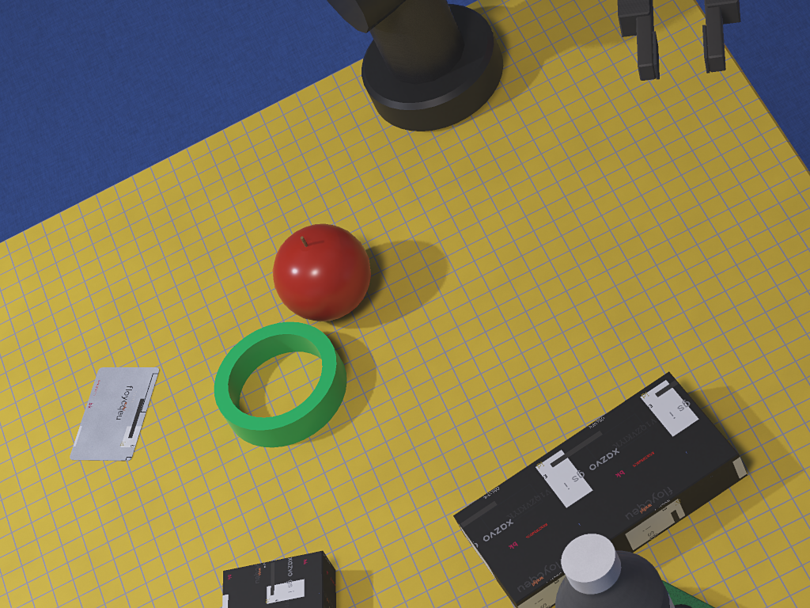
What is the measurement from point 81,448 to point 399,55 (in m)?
0.397

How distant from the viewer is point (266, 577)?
1846 mm

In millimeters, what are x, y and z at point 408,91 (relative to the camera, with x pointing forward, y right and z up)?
(2076, 3, 170)

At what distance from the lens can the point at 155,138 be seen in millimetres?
3556

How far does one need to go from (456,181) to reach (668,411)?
0.321 metres

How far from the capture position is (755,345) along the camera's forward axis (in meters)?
1.866

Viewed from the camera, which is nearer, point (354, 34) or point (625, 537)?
point (625, 537)

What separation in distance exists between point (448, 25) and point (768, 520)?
50.9cm

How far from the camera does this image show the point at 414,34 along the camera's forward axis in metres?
2.032

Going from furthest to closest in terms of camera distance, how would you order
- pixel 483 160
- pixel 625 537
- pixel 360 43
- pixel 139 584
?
pixel 360 43, pixel 483 160, pixel 139 584, pixel 625 537

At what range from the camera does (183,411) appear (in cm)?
200.0

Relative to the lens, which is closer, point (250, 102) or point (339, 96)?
point (339, 96)

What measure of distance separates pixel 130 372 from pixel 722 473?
0.507 metres

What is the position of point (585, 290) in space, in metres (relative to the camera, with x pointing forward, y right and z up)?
(1.945, 0.136, 0.010)

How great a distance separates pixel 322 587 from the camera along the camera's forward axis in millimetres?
1826

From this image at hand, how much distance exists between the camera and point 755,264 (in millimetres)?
1909

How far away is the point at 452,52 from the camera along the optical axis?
2.067 meters
